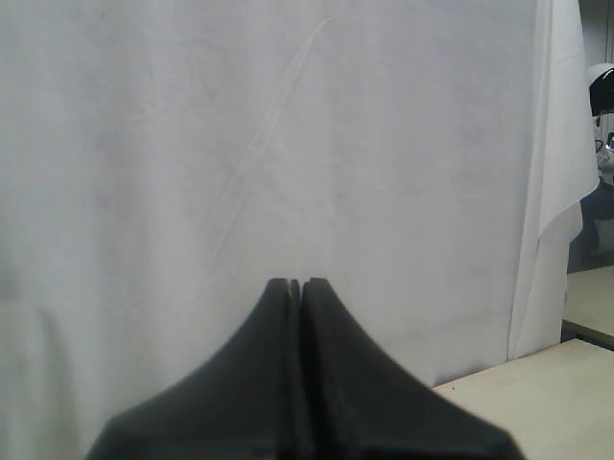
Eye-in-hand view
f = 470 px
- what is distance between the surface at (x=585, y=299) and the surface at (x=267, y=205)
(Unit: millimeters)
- 947 mm
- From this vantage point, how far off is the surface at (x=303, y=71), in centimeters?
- 71.3 cm
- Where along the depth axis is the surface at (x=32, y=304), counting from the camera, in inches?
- 22.1 in
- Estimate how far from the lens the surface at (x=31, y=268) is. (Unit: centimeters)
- 55.8 cm
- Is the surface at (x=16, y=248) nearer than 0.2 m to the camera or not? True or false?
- false
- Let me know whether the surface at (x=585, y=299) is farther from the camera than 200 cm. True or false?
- false
